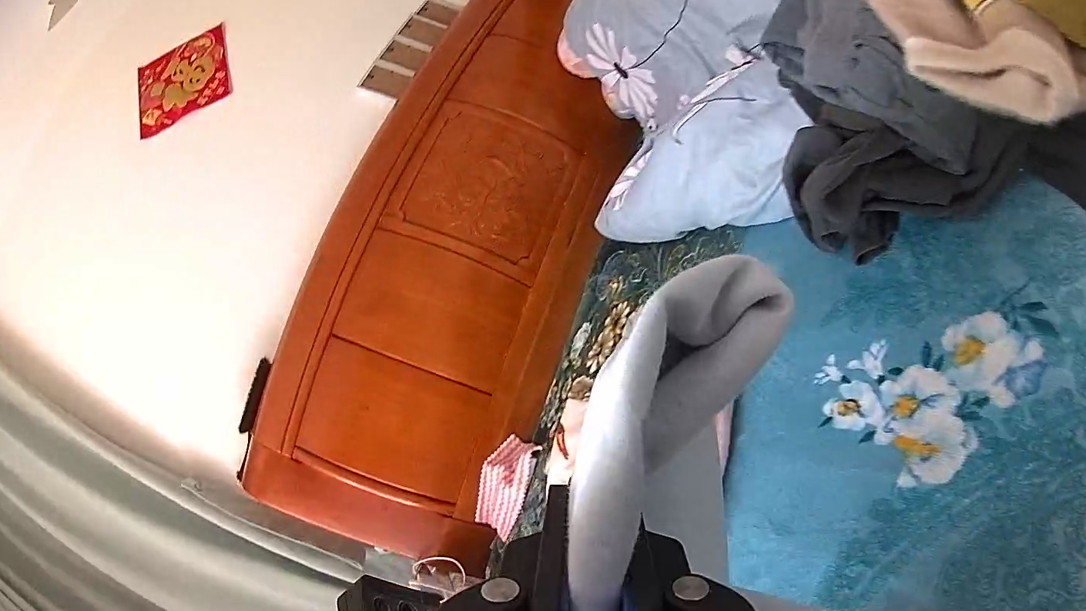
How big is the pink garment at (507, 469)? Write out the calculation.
Actual size ≈ 21.4 cm
Opposite edges: (490, 525), (517, 438)
Apparent size = √((517 - 490)² + (525 - 438)²) = 91 px
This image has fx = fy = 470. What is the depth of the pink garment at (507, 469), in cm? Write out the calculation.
Distance = focal length × actual size / apparent size = 470 × 21.4 / 91 = 110.5 cm
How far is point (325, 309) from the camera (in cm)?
94.5
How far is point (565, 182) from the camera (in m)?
1.115
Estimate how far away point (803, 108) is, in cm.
44.0
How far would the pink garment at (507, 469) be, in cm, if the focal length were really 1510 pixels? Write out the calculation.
Distance = focal length × actual size / apparent size = 1510 × 21.4 / 91 = 355.1 cm
